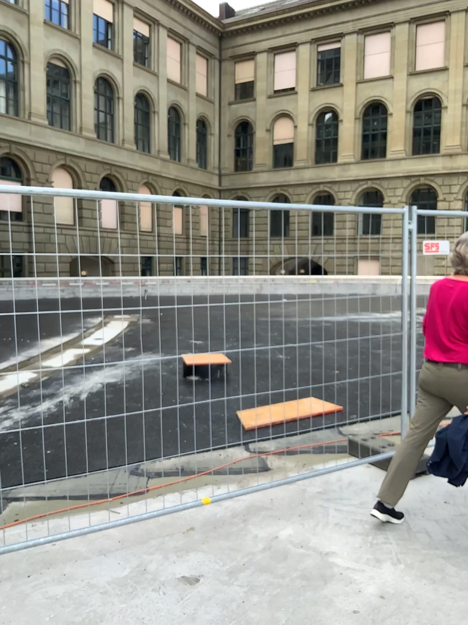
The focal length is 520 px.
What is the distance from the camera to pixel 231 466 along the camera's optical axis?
13.4 feet

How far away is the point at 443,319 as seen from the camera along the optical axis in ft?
10.1

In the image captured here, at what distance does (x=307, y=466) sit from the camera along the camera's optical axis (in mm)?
4070

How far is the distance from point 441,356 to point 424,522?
1.01 meters

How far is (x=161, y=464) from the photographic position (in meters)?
4.04

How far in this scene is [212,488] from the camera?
369 centimetres

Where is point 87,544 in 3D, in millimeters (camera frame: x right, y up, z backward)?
(-830, -1316, -2955)

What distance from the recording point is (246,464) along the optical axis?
4.12 m

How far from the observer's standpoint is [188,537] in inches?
119

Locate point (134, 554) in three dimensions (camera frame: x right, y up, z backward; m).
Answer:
(-0.55, -1.32, -2.85)

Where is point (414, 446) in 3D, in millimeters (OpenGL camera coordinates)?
(1047, -793, -3059)

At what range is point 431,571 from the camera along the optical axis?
266 cm

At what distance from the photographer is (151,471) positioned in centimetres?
393

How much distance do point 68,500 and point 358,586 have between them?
1.98 metres

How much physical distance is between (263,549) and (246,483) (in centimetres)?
88
